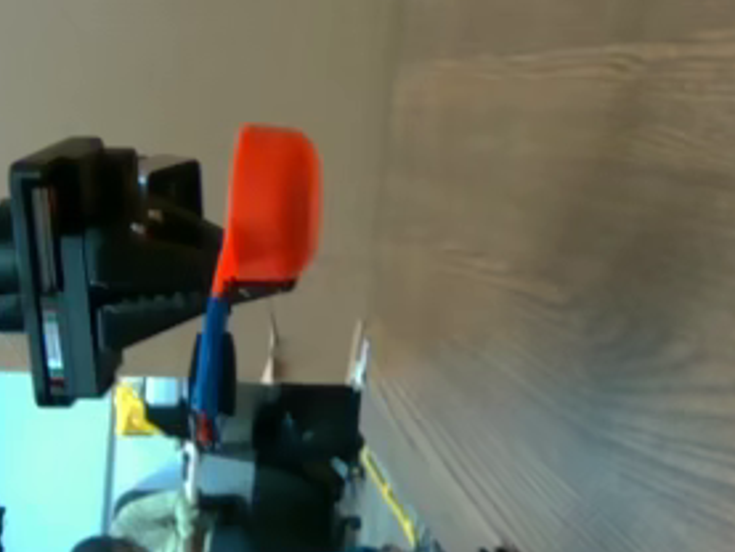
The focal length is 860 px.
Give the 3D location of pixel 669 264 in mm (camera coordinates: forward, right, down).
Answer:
(461, 166, -7)

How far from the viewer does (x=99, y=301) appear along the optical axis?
34.0 centimetres

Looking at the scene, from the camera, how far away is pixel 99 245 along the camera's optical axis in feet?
1.082

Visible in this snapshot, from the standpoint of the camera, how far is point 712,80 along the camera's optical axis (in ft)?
1.412

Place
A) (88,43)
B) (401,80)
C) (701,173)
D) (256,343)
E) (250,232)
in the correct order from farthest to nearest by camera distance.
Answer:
(256,343), (401,80), (88,43), (701,173), (250,232)

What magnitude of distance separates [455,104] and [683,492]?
42.8cm

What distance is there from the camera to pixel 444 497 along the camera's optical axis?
29.60 inches

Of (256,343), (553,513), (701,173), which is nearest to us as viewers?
(701,173)

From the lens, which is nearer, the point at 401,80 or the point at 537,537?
the point at 537,537

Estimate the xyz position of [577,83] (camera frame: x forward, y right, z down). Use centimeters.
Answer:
(56.4, 14.1, -12.9)

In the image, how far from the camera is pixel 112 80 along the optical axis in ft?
2.856

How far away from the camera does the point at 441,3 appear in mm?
810

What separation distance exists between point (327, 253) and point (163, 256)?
656mm

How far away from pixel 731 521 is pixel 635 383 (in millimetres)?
100

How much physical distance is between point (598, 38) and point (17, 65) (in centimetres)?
57.2

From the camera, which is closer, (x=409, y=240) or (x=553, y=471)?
(x=553, y=471)

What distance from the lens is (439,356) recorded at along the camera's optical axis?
2.541 feet

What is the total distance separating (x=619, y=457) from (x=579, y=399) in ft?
0.177

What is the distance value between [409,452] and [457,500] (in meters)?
0.124

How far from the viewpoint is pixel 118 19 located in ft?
2.817

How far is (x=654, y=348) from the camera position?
0.473 meters

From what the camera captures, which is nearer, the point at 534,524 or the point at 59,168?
the point at 59,168

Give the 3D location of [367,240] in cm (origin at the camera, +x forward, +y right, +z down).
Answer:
(99.9, 0.2, -4.2)
